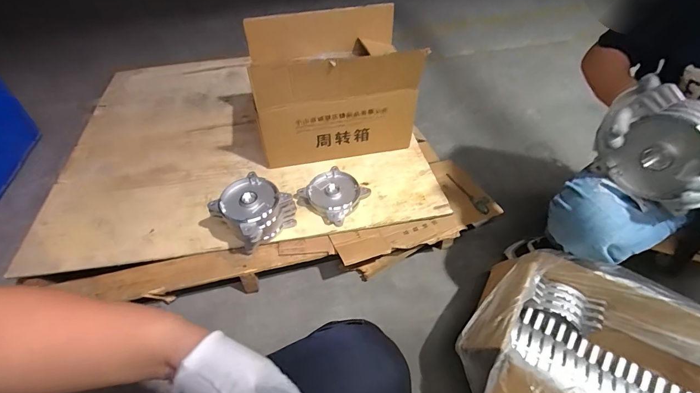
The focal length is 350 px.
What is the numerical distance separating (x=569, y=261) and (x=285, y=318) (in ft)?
2.025

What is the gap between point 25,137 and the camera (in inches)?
44.68

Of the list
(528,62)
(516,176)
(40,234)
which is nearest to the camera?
(40,234)

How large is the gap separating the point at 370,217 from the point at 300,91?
0.351m

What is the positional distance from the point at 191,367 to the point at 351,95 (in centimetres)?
73.6

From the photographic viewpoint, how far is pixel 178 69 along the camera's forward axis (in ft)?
4.428

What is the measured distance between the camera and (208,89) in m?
1.268

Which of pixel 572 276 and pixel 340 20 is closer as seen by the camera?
pixel 572 276

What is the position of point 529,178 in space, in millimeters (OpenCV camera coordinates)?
(551, -56, 1117)

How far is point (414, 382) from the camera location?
2.400 ft

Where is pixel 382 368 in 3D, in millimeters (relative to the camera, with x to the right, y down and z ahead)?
(38, 203, 419)

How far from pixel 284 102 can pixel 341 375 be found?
2.115 feet

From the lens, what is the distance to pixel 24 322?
0.292 meters

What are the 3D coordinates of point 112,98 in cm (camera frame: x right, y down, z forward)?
(-88.2, -36.4, 126.8)

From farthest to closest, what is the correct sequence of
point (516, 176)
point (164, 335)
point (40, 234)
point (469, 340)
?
point (516, 176) > point (40, 234) > point (469, 340) > point (164, 335)

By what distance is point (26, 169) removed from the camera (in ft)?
3.638

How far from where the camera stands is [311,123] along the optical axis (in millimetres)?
928

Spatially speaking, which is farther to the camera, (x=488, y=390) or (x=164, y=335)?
(x=488, y=390)

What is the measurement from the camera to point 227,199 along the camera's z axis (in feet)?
2.621

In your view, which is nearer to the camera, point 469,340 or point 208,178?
point 469,340

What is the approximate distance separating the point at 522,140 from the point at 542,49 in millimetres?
750

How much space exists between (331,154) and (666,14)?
2.454ft

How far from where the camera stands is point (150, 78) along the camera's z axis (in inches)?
51.56
